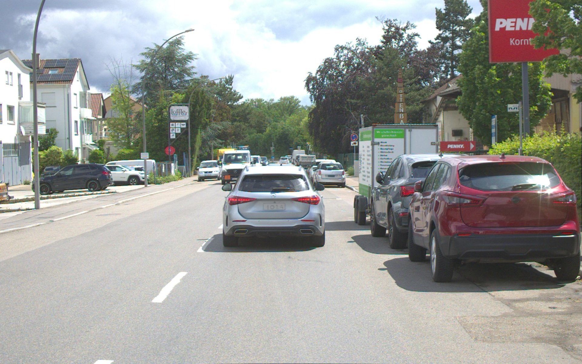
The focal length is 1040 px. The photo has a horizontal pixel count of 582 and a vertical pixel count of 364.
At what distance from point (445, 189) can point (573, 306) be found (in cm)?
330

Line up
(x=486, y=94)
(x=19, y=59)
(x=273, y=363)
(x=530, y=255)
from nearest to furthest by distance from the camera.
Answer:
(x=273, y=363) < (x=530, y=255) < (x=486, y=94) < (x=19, y=59)

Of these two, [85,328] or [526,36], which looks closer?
[85,328]

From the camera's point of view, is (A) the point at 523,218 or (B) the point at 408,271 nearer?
(A) the point at 523,218

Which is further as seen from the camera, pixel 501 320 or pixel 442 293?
pixel 442 293

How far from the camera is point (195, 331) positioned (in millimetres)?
9727

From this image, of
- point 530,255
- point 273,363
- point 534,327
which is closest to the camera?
point 273,363

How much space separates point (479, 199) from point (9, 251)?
10490 millimetres

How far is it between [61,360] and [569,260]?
672 cm

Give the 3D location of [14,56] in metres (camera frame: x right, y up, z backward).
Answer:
(-20.57, 9.05, -77.85)

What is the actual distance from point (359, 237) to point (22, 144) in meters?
62.4

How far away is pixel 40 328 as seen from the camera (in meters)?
9.92

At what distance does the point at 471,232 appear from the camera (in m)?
12.5

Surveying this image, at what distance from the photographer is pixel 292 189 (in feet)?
56.9

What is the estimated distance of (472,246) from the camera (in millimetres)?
12355

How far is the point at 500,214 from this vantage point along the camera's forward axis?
40.5 ft

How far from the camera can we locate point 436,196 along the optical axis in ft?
47.2

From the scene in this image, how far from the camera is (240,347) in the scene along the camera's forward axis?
878 cm

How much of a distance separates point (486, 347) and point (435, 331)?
38.3 inches

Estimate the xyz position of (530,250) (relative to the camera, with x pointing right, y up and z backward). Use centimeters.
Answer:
(286, -85, -1229)

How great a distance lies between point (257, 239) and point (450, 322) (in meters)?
7.58

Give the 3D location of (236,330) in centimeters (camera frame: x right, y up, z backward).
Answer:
(-48, -140, -963)

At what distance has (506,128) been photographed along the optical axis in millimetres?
41816
